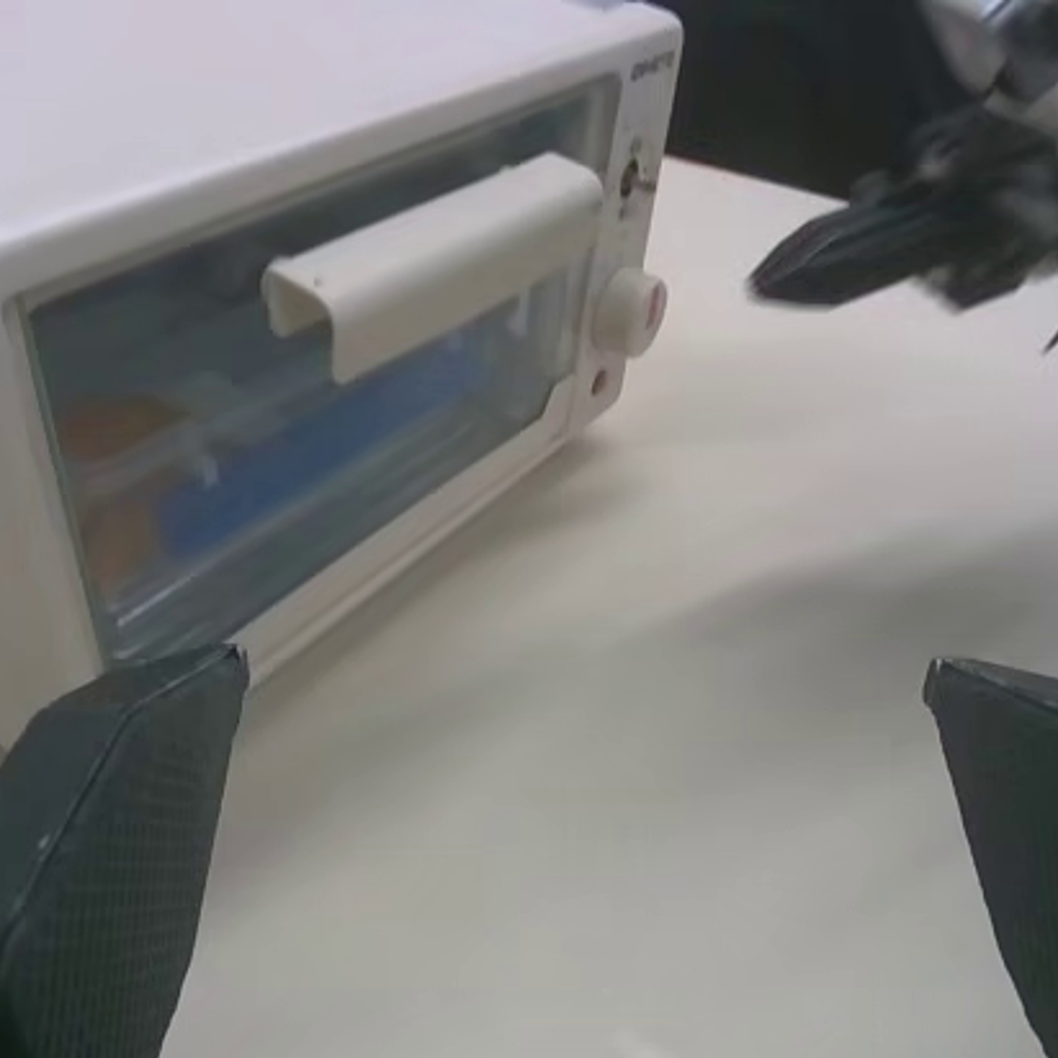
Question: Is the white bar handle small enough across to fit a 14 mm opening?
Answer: no

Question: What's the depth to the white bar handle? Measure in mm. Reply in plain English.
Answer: The distance from the camera to the white bar handle is 249 mm.

